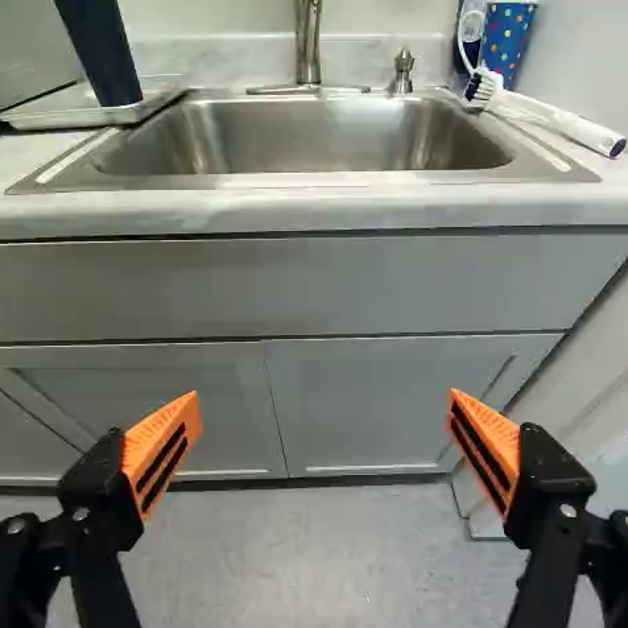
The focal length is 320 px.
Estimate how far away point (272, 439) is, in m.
0.695
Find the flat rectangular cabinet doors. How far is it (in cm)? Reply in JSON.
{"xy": [375, 396], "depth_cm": 57.2}
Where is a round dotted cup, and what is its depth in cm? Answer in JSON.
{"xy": [507, 40], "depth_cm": 55.5}
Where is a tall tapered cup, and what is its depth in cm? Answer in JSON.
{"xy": [99, 53], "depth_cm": 46.5}
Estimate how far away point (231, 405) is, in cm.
58.3
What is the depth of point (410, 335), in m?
0.457
